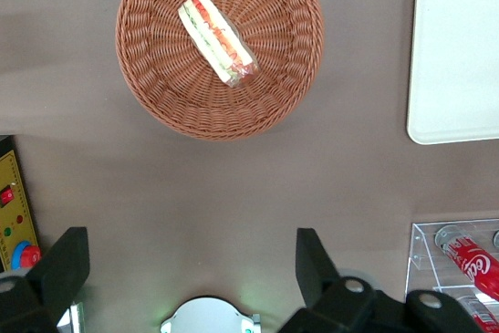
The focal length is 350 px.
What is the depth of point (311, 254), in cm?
12.3
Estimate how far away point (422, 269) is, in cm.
67.6
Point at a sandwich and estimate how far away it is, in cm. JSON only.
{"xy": [217, 37], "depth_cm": 45.7}
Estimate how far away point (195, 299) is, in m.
0.69
